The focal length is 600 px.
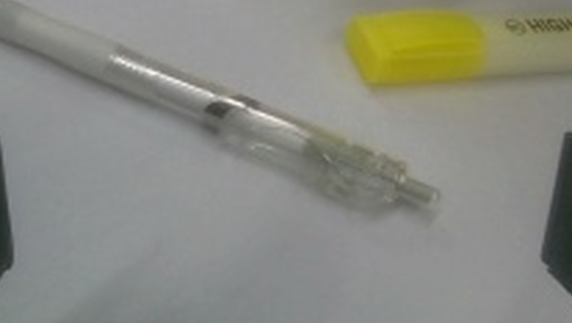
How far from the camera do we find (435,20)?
0.199 meters

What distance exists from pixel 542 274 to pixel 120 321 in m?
0.109

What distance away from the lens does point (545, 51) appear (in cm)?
20.8

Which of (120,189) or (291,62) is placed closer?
(120,189)

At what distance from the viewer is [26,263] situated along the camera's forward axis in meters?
0.127

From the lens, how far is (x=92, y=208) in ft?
0.459

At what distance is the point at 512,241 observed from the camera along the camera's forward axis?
17.0 cm

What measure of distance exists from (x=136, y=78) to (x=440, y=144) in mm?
92

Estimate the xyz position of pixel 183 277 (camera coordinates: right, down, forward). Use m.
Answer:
(-0.024, 0.026, 0.136)

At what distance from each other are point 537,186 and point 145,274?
0.387 feet

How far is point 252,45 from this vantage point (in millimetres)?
190

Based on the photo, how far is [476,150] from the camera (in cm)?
18.7

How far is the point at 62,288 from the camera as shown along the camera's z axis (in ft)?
0.416

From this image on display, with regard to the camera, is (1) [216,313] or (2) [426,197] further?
(2) [426,197]

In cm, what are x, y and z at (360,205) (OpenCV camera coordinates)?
(1.9, 1.1, 16.3)

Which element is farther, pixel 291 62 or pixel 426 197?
pixel 291 62

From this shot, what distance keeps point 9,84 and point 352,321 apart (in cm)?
10.8
